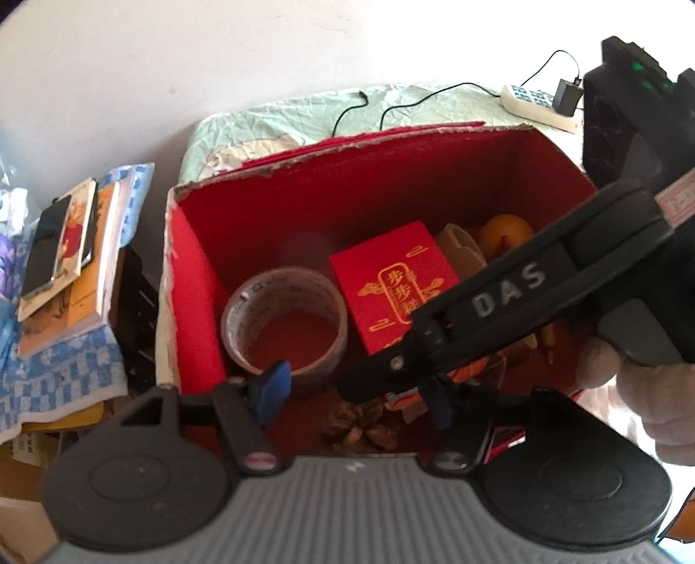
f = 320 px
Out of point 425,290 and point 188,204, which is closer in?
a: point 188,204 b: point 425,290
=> a
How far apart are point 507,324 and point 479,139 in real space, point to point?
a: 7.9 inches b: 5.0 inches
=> a
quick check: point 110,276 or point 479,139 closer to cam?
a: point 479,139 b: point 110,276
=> a
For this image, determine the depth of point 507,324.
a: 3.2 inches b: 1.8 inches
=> a
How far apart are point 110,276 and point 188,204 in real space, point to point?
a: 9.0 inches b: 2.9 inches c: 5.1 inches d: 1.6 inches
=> a
